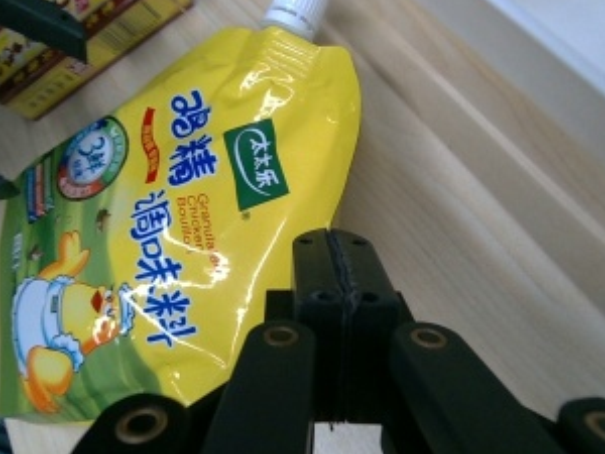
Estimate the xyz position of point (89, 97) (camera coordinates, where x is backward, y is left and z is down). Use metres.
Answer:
(-0.244, 0.121, -0.073)

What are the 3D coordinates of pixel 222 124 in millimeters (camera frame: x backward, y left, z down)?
(-178, 32, -42)

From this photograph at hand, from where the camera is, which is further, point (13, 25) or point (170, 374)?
point (13, 25)

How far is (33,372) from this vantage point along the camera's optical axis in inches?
7.19

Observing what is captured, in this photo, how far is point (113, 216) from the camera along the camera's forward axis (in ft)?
0.603

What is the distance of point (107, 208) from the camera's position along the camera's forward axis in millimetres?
187

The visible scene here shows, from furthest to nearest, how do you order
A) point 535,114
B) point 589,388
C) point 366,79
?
point 366,79
point 535,114
point 589,388

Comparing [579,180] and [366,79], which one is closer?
[579,180]

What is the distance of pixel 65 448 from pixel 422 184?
195 mm

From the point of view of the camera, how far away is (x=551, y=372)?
130 mm

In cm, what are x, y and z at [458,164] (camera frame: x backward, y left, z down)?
(-15.4, -5.4, -2.2)

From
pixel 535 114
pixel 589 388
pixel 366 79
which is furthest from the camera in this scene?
pixel 366 79

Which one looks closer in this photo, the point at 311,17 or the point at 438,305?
the point at 438,305

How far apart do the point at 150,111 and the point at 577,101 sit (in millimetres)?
168

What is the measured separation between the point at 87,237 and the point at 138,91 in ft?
0.248

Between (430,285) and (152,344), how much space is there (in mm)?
104

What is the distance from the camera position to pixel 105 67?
237mm

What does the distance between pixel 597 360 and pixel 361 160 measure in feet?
0.321

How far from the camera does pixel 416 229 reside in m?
0.155

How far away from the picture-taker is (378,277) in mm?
87

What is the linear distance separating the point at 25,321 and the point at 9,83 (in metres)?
0.135

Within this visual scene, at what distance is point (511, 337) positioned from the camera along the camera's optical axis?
13.7 cm

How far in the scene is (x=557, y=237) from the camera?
138 millimetres
